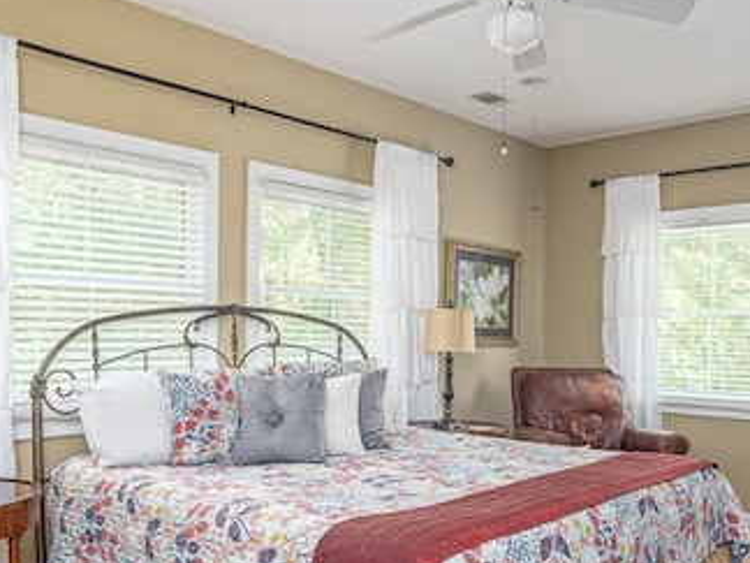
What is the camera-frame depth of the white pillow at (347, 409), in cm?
345.7
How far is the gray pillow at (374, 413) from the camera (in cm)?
364.1
